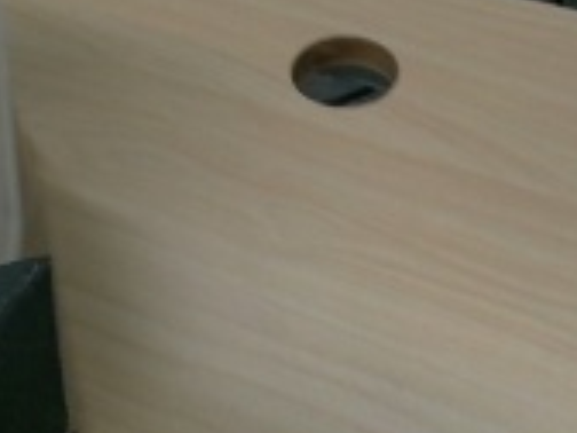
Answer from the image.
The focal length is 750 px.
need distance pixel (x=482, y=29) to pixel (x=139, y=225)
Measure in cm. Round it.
19 cm
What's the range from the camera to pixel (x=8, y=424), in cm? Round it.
8 cm
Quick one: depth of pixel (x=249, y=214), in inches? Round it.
12 in
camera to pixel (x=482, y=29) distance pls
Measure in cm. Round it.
36 cm
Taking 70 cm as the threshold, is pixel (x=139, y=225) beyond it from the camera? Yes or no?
No
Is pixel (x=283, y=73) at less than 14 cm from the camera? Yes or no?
No
